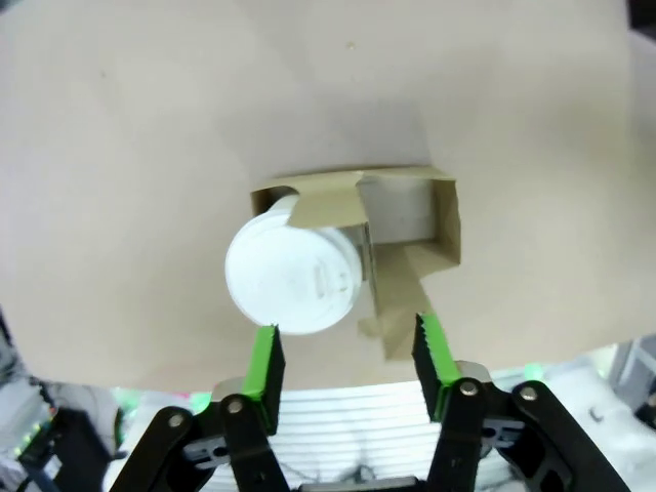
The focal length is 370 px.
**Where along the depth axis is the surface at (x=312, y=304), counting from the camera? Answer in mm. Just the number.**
244

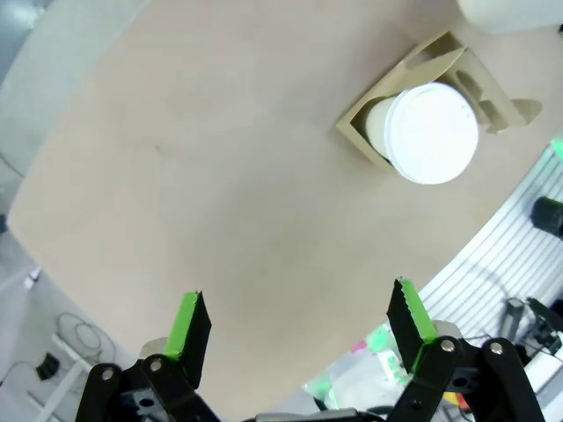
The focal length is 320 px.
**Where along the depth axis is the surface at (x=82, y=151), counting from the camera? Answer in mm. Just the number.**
417

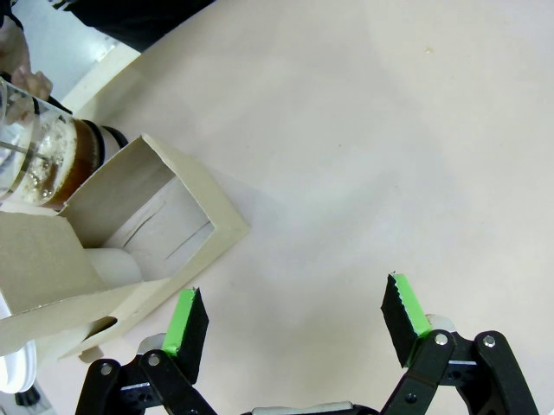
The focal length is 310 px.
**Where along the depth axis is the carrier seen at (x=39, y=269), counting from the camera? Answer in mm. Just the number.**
131

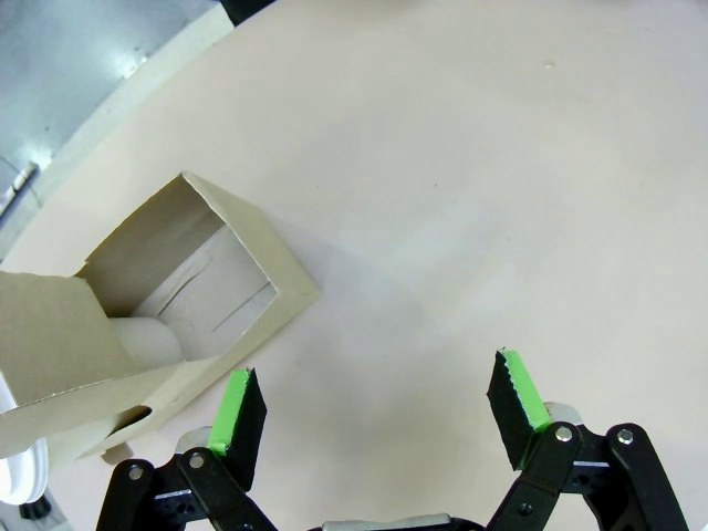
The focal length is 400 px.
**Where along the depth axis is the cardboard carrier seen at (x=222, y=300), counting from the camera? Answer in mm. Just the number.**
277

